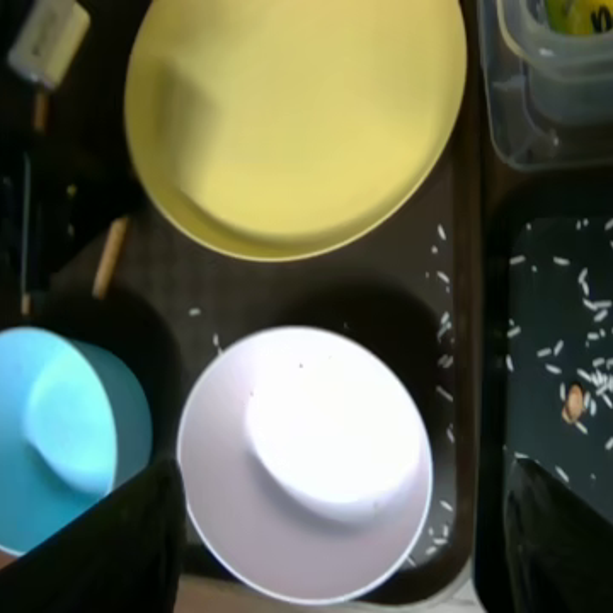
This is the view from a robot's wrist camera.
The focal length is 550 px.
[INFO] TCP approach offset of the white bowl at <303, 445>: 15.7 centimeters
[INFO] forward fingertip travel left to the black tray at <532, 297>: 16.4 centimeters
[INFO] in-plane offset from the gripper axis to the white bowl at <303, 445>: left: 1.9 centimeters / down: 11.3 centimeters
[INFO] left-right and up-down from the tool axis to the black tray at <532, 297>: right: 8.9 centimeters / down: 3.2 centimeters
